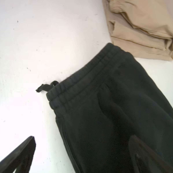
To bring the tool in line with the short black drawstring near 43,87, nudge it left.
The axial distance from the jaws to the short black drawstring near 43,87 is 107 millimetres.
